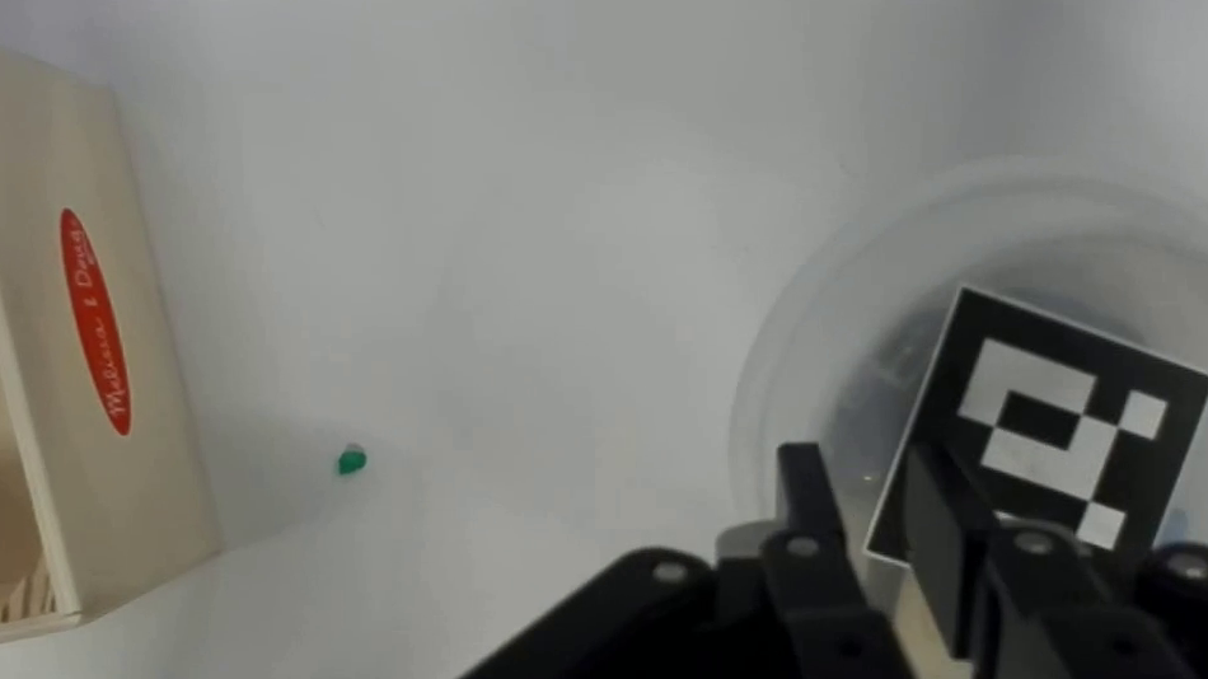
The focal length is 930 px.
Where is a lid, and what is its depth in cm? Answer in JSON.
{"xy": [1059, 408], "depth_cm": 18.2}
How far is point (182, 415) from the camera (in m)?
0.261
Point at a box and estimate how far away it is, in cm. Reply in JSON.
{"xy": [43, 363], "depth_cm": 20.9}
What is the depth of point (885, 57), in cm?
25.9
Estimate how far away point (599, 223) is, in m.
0.262
